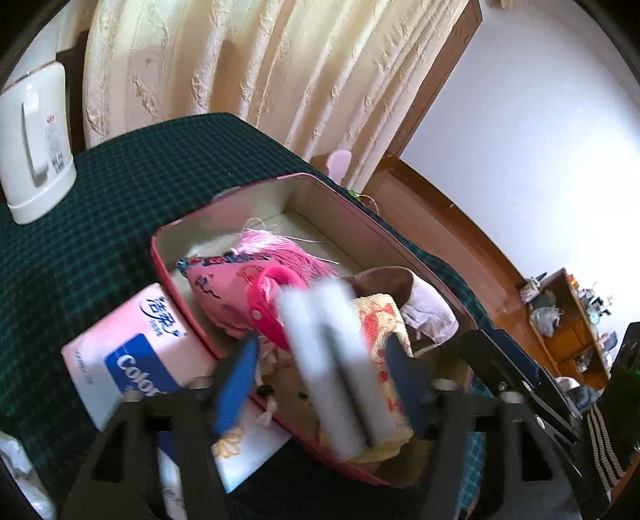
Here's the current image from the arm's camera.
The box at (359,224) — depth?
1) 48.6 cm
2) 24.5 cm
2

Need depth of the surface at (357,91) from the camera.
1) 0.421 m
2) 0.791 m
2

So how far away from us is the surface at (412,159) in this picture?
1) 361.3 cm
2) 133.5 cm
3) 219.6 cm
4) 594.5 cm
3

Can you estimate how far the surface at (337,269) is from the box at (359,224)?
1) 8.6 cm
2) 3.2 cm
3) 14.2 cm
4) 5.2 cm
4

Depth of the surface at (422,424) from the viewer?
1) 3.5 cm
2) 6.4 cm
2

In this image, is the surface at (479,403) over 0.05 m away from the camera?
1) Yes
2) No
1

